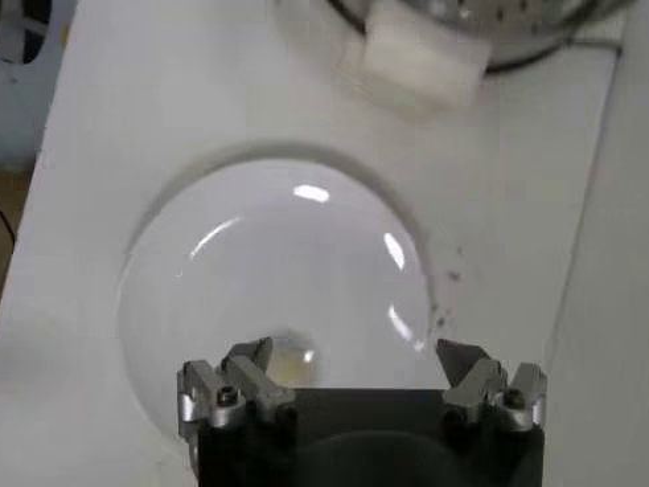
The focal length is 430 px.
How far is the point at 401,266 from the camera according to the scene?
0.461m

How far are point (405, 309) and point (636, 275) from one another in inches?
9.28

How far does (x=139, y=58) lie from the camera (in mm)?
429

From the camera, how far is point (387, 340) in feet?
1.543

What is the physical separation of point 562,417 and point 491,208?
0.247 meters

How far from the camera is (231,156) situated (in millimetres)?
447

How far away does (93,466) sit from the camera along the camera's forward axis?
42.9 centimetres

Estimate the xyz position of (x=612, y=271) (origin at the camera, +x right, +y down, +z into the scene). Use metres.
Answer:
(0.312, 0.031, 0.457)

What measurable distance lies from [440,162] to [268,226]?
20.6 centimetres

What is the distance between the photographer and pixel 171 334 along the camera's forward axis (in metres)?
0.432

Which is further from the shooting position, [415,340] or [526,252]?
[526,252]

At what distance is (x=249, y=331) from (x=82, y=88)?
0.945 feet

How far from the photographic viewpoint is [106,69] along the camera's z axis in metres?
0.425

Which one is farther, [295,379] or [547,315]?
[547,315]

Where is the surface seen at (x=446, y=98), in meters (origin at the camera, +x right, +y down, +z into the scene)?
(0.080, -0.095, 0.281)

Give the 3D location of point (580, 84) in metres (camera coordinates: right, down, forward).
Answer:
(0.311, -0.193, 0.514)

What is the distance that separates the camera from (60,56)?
870 mm

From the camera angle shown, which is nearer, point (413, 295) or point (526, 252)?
point (413, 295)

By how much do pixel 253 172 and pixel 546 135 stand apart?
349mm

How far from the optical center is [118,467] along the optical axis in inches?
17.05

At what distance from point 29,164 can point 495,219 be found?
0.959 meters
